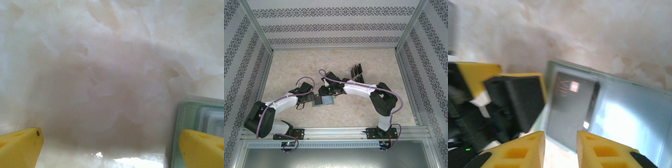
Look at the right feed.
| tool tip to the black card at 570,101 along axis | 0.07 metres |
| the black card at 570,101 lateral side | right |
